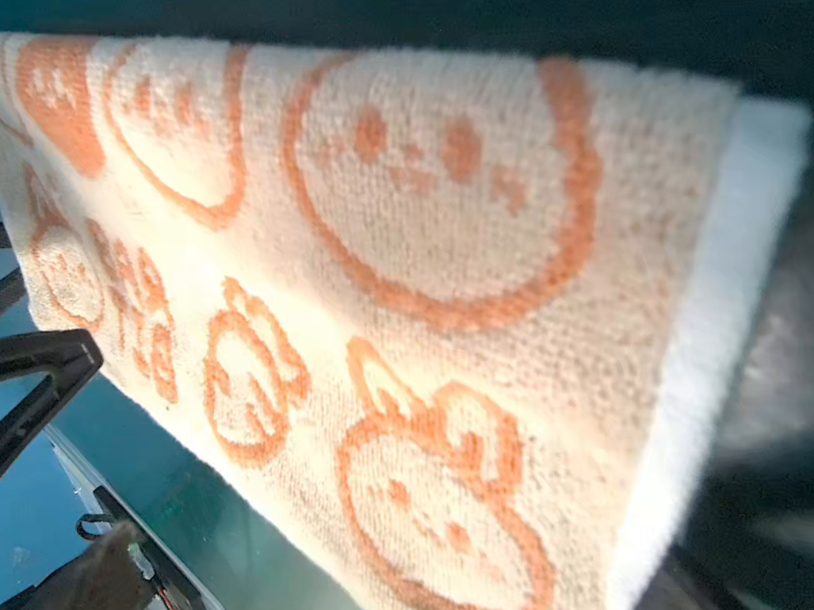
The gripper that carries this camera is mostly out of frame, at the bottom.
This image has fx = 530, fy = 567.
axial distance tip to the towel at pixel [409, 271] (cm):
1.7
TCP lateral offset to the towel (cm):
0.8 right
